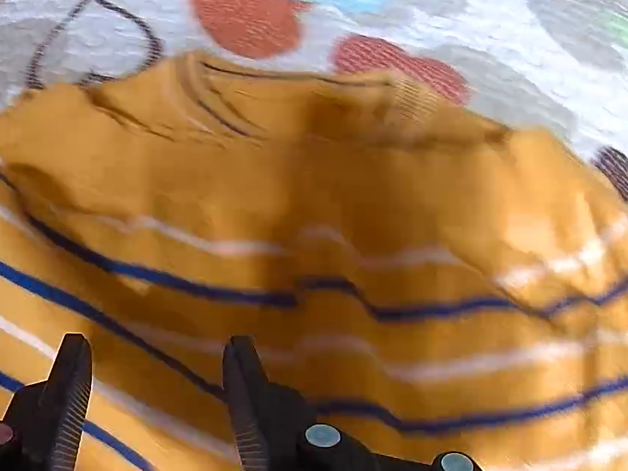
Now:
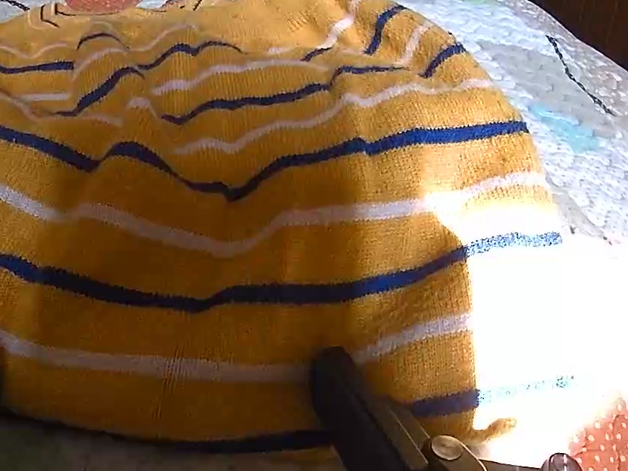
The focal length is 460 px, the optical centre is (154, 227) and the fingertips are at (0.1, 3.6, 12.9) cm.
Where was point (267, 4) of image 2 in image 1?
[517, 188]
